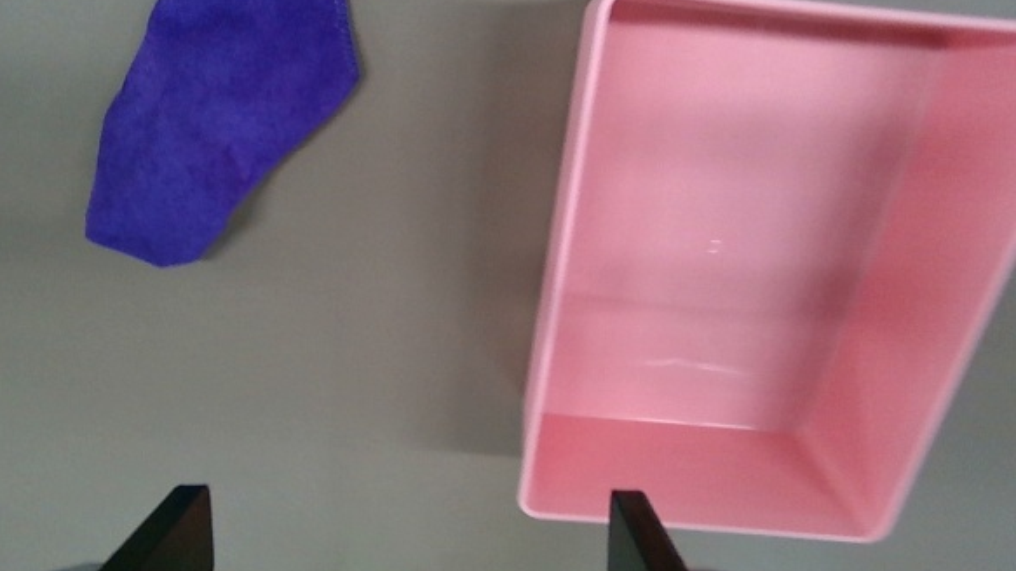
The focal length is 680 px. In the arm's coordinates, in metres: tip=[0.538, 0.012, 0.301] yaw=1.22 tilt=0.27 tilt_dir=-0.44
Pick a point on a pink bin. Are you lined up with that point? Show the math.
Pink bin: at (785, 225)
Spot straight below the gripper: (450, 177)
Gap right in the image: about 0.223 m
Gap up in the image: about -0.034 m
Image right, in the arm's axes = (cos(yaw), sin(yaw)) = (cos(1.22), sin(1.22)) = (0.344, 0.939)
Image up, in the arm's axes = (-sin(yaw), cos(yaw)) = (-0.939, 0.344)
Move = gap right * image right + gap up * image up = 0.223 * (0.344, 0.939) + (-0.034) * (-0.939, 0.344) = (0.109, 0.198) m
Target = tip + move = (0.538, 0.012) + (0.109, 0.198) = (0.647, 0.210) m
Distance to move = sqrt(0.109^2 + 0.198^2) = 0.226 m
Lined up (within 0.02 m)? 0.226 >= 0.02, so no
